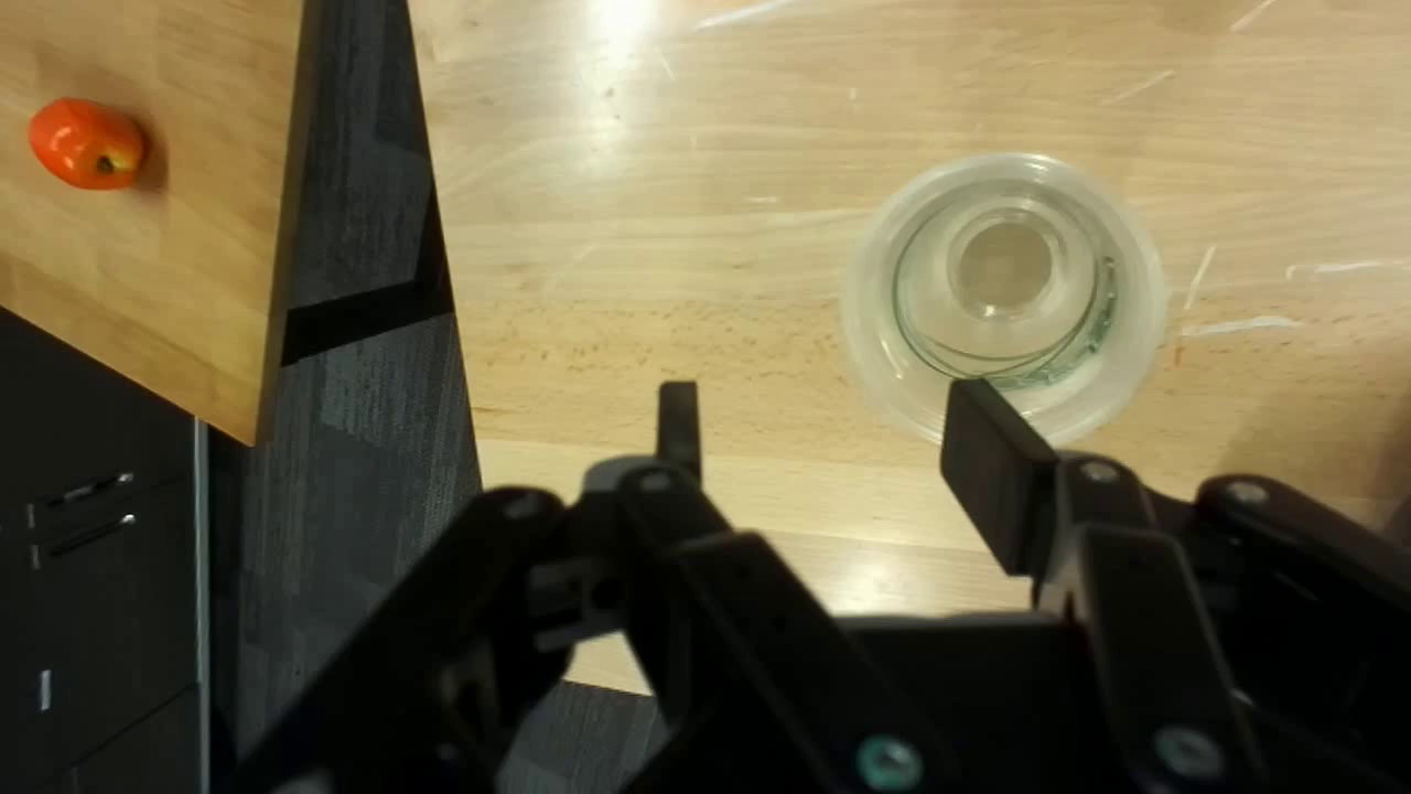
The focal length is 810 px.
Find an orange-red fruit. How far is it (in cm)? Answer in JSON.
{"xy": [84, 145], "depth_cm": 68.4}
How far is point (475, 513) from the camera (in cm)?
11.2
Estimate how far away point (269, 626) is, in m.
2.063
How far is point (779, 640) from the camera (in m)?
0.082
